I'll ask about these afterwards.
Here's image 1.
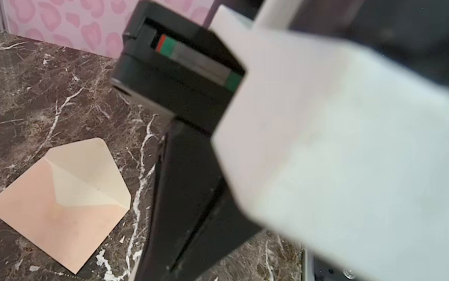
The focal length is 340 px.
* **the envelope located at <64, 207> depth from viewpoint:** 41.9 cm
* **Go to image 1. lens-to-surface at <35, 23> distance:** 75.6 cm
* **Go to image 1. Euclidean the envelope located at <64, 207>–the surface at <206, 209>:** 37.1 cm
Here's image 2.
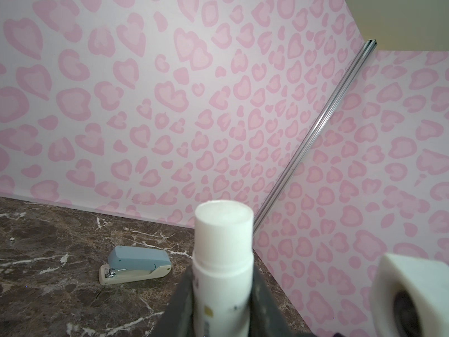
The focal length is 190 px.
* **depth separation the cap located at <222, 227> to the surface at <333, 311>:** 56.9 cm
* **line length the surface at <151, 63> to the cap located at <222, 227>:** 53.6 cm
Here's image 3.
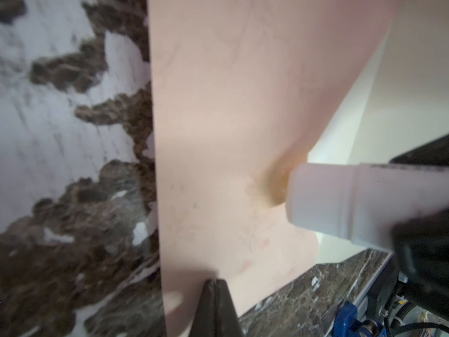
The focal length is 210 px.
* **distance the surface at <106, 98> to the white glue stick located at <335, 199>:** 7.6 cm
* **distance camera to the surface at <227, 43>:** 7.1 cm
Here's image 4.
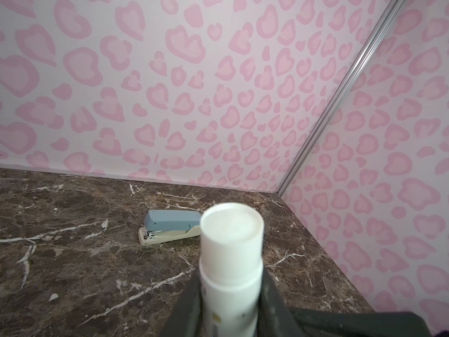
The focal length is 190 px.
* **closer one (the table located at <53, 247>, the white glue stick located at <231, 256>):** The white glue stick
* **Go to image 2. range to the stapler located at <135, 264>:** 40.2 cm
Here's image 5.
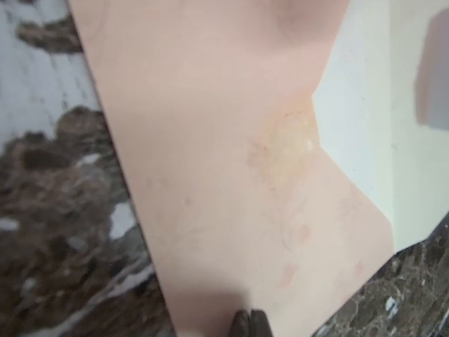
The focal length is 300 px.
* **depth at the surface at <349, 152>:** 11.1 cm
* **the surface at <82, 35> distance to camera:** 6.3 cm
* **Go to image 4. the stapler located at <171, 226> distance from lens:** 42.0 cm
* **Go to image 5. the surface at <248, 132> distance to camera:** 8.6 cm
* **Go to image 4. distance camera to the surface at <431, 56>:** 54.6 cm
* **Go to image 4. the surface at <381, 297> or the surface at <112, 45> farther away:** The surface at <381, 297>
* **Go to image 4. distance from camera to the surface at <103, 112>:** 47.8 cm
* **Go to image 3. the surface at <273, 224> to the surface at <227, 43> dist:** 8.8 cm
